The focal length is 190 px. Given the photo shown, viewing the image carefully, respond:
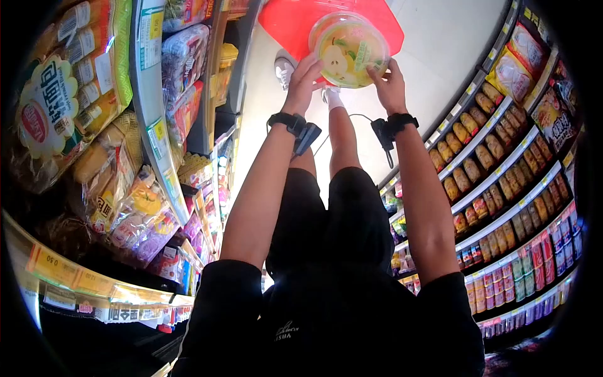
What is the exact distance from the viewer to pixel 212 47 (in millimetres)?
401

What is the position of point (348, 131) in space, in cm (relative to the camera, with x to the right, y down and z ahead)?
(22.1, -20.9, 76.6)

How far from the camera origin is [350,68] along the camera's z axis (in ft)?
1.194

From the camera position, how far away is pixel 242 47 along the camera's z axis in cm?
65.7

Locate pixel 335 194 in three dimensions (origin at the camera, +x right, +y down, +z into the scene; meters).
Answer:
(0.126, 0.041, 0.606)

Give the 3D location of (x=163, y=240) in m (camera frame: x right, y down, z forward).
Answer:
(-0.380, 0.170, 0.443)

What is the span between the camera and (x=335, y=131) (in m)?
0.787

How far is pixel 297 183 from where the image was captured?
0.675 m

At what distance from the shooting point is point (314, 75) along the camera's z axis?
12.38 inches

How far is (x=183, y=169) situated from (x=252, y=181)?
2.023 ft

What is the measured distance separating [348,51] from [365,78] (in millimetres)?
75

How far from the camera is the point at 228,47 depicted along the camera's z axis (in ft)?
2.003

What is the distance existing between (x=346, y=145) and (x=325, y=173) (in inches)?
5.42

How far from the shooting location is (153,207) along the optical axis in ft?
1.107

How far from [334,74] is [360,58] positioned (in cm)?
7.3

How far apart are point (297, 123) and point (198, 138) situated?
520 mm

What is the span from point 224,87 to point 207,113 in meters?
0.274

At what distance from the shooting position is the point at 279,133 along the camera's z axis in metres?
0.310
